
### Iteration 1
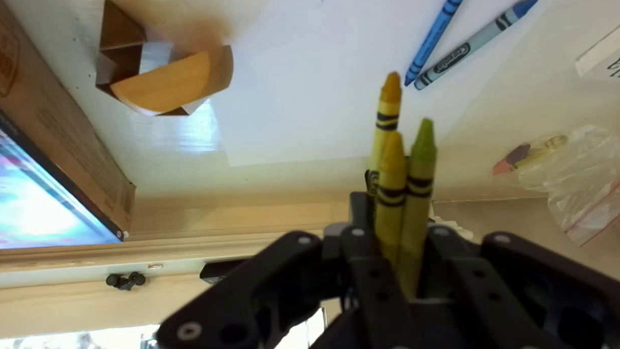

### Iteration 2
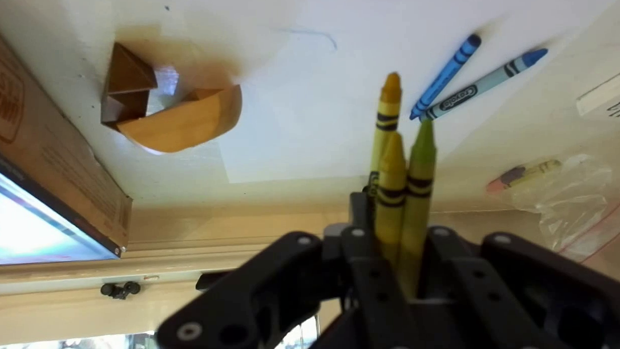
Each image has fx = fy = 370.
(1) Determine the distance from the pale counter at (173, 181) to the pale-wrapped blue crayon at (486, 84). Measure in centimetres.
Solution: approx. 28.4 cm
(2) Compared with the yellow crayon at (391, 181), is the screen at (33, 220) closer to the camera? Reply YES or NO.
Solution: NO
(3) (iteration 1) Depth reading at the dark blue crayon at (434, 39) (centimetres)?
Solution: approx. 23.4 cm
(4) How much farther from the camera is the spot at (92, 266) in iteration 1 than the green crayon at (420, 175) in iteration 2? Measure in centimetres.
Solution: 29.4 cm
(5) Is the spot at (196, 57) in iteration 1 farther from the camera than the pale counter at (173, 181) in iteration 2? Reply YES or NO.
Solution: NO
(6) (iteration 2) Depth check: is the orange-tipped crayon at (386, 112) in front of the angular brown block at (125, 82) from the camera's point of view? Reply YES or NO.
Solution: YES
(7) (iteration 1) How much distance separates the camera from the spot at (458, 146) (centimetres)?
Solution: approx. 40.2 cm
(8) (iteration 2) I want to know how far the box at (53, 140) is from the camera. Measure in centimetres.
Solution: approx. 21.6 cm
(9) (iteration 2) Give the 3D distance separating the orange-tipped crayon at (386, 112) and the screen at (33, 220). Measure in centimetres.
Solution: approx. 23.0 cm
